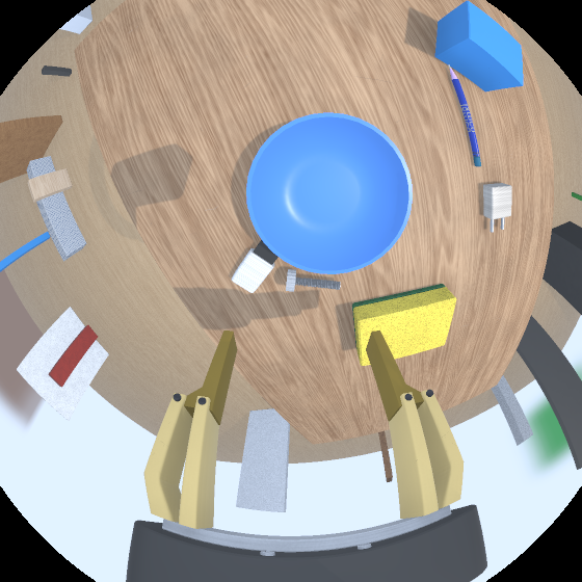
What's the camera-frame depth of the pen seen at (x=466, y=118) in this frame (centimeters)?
I'd estimate 10.0 cm.
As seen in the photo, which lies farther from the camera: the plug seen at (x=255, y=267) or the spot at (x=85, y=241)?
The spot at (x=85, y=241) lies farther out.
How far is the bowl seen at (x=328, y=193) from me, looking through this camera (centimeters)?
15.3 cm.
